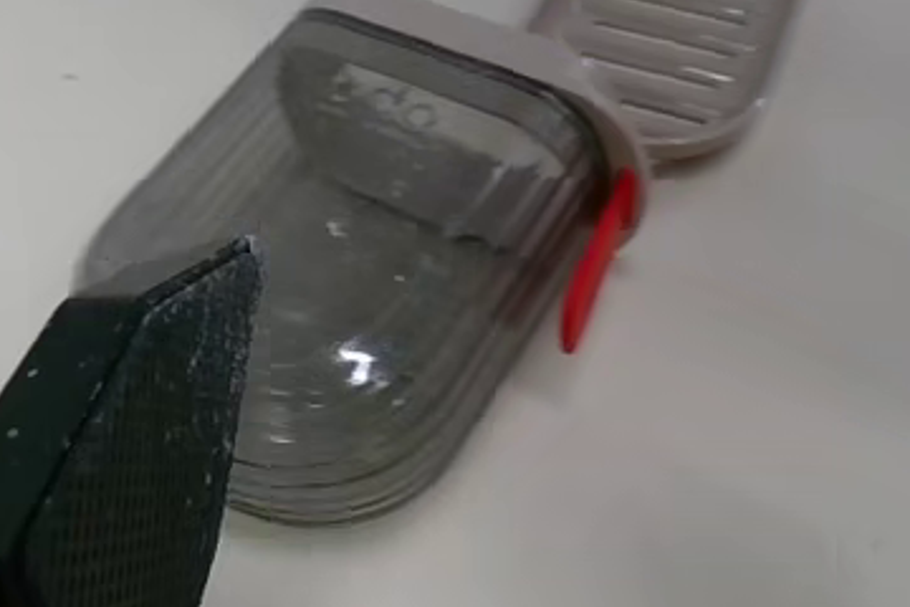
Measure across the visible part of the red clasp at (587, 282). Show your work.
True span ≈ 3.3 cm
Edge pixels: (559, 346), (634, 175)
Span in the image = sqrt((634 - 559)^2 + (346 - 175)^2) = 187 px
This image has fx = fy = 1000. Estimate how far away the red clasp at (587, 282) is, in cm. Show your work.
Depth = focal length * true span / span in the image = 1000 * 3.3 / 187 = 17.6 cm
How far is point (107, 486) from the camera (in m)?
0.066
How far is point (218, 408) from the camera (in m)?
0.089
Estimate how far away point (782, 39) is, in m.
0.229
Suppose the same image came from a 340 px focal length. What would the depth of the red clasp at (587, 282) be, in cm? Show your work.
Depth = focal length * true span / span in the image = 340 * 3.3 / 187 = 6.0 cm
